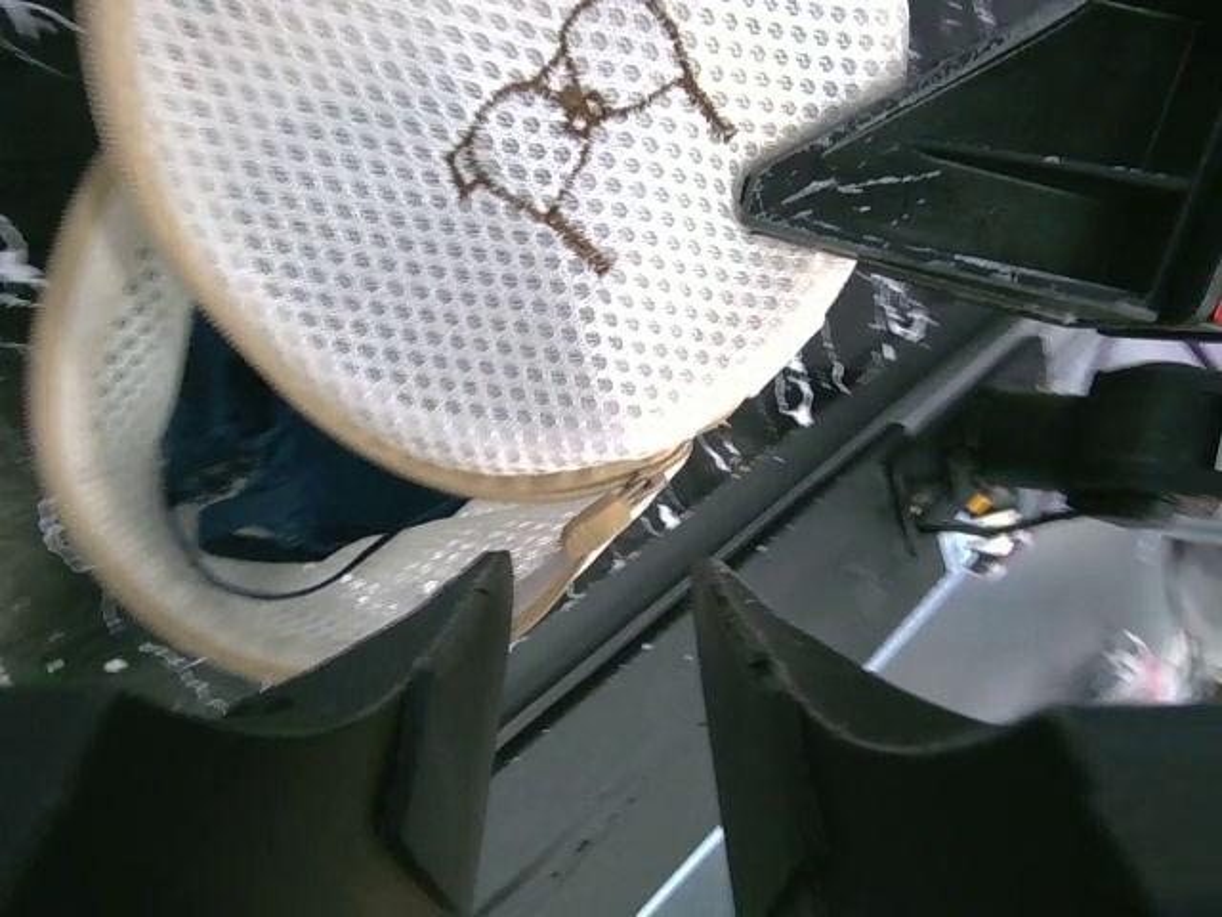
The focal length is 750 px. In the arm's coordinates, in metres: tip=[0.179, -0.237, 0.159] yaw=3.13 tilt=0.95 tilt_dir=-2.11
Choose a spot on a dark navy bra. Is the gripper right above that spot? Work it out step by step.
Dark navy bra: pixel (287, 488)
Spot straight below the gripper: (372, 487)
Offset right in the picture ≈ -0.040 m
Offset up in the picture ≈ 0.008 m
Picture right, in the arm's axes = (cos(yaw), sin(yaw)) = (cos(3.13), sin(3.13)) = (-1.000, 0.012)
Picture up, in the arm's axes = (-sin(yaw), cos(yaw)) = (-0.012, -1.000)
Move = offset right · picture right + offset up · picture up = -0.040 · (-1.000, 0.012) + 0.008 · (-0.012, -1.000) = (0.040, -0.008) m
Target = tip + move = (0.179, -0.237) + (0.040, -0.008) = (0.219, -0.245) m
Distance to move = √(0.040² + (-0.008)²) = 0.041 m
Lined up (within 0.02 m)? 0.041 ≥ 0.02, so no
